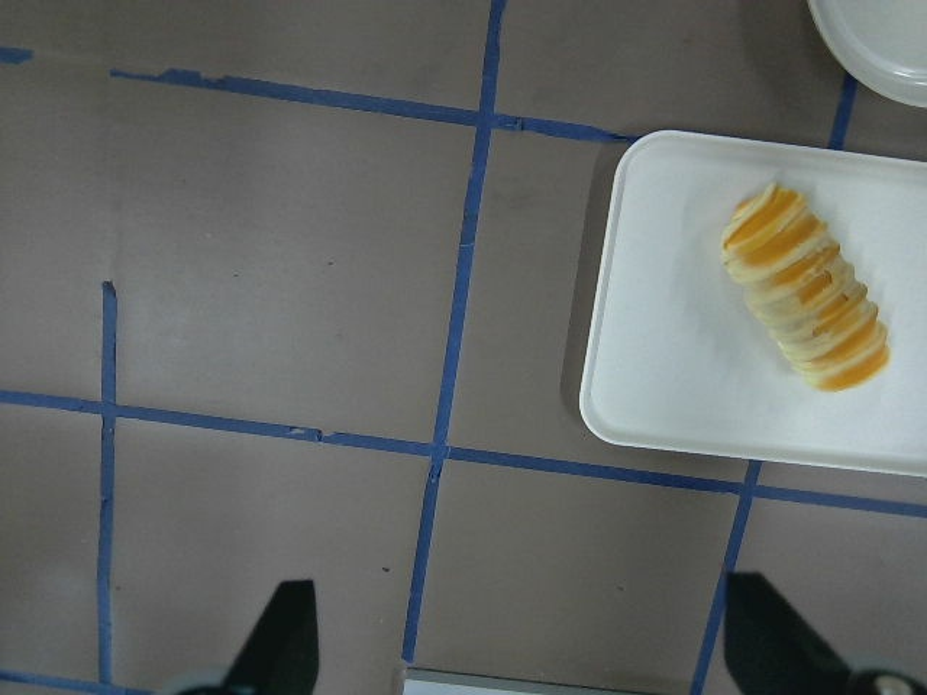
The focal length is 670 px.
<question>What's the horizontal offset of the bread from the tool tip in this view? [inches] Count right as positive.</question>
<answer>7.4</answer>
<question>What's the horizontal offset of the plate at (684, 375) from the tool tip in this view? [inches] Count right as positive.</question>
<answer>5.7</answer>
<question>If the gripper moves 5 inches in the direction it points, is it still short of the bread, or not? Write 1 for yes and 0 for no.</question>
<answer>1</answer>
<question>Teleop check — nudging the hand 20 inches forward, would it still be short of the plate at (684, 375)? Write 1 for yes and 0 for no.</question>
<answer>0</answer>
